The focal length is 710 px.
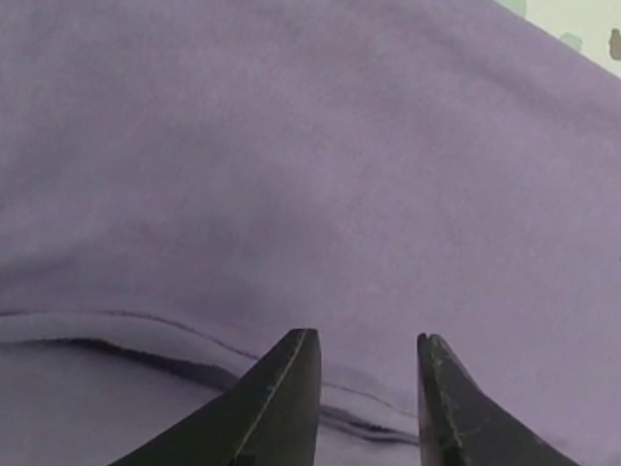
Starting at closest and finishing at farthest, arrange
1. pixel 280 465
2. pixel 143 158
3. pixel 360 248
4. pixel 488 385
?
pixel 280 465
pixel 143 158
pixel 360 248
pixel 488 385

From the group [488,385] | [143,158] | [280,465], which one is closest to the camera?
[280,465]

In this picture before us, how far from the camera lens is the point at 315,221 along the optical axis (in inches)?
7.59

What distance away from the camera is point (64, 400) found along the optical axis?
17.7cm

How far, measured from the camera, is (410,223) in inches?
8.00

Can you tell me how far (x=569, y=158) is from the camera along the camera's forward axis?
8.68 inches

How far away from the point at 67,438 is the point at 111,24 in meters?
0.10

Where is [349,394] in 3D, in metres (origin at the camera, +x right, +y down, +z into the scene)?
(0.012, 0.047, 0.203)

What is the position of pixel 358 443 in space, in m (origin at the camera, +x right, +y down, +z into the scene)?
(0.014, 0.062, 0.207)

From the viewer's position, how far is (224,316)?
18.8cm

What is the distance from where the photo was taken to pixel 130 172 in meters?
0.17

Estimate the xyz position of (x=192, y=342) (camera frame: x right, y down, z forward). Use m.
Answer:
(-0.029, 0.028, 0.185)

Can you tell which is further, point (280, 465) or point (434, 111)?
point (434, 111)

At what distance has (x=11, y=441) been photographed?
0.17m

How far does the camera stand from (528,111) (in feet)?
0.70

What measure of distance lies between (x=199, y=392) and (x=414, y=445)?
69 millimetres

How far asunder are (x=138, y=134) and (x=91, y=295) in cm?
4.0

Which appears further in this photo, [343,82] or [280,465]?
[343,82]

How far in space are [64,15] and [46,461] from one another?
0.10 meters

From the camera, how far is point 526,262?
0.22 m

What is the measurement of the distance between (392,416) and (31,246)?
0.11 m

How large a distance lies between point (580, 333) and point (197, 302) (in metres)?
0.13

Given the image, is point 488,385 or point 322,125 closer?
point 322,125
